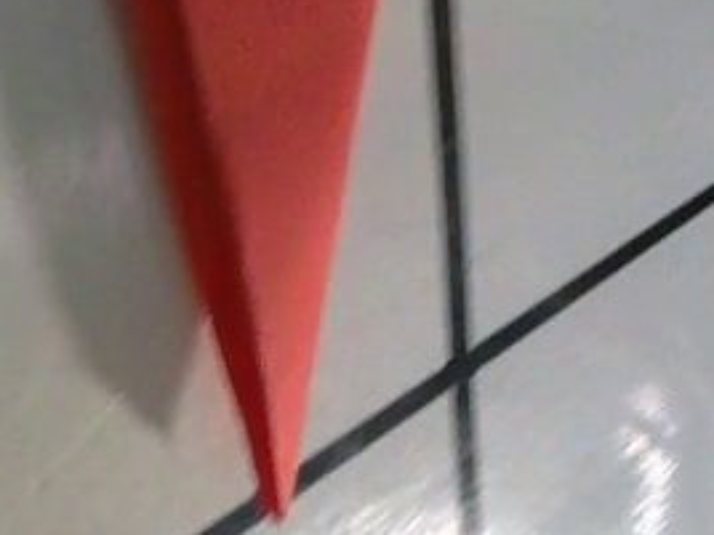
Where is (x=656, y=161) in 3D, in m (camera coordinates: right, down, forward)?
(0.042, -0.015, 0.146)

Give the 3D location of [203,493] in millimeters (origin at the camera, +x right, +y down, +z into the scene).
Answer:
(-15, 23, 105)

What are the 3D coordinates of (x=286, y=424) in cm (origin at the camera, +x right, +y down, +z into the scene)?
(-0.7, 1.6, 10.5)

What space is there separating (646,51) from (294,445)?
6.9cm

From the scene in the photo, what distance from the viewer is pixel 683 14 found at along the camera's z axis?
0.452ft

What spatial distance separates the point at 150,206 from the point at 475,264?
0.047 meters

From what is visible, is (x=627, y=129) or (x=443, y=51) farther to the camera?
(x=627, y=129)

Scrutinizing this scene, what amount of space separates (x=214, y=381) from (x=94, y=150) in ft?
0.090

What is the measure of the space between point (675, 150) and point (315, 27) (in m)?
0.074

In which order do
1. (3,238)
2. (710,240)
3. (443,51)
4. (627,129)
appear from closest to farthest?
(3,238) < (443,51) < (627,129) < (710,240)

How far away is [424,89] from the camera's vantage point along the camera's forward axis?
10.8 cm

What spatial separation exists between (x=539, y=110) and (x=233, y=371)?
0.049m

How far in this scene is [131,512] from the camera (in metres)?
0.100

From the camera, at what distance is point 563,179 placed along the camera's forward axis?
0.429 ft

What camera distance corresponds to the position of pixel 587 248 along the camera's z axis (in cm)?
14.0

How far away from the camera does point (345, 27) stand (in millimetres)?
95

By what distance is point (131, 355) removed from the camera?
9.4cm

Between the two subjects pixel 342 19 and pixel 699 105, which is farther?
pixel 699 105

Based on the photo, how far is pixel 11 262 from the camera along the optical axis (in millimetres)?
83

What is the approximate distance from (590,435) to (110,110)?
10.0cm

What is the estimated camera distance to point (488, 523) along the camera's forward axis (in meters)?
0.146

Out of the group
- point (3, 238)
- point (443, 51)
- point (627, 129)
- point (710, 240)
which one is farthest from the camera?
point (710, 240)
